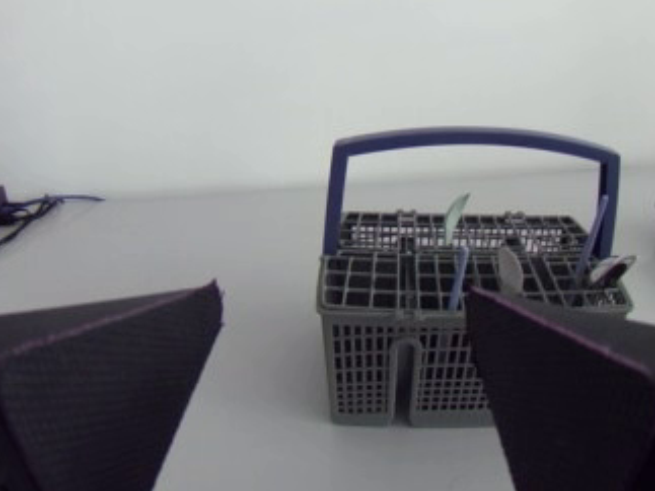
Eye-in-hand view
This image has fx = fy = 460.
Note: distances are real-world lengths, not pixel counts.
How far from point (548, 425) is point (177, 187)? Tell me briefly.
I'd say 79 centimetres.
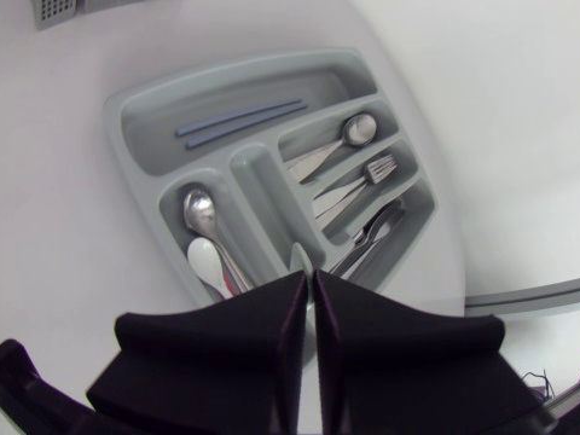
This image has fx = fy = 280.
How far from point (417, 177) is point (494, 168)? Tell me briefly.
I'd say 37 centimetres.
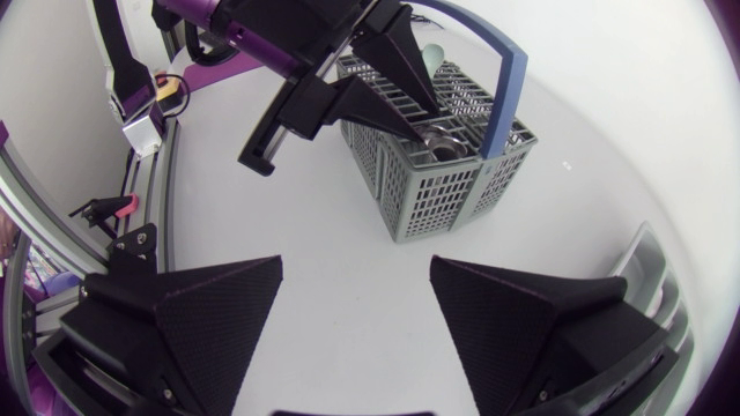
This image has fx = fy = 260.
How far from point (283, 162) is point (155, 66)? Tell me briefly.
I'd say 274 centimetres.
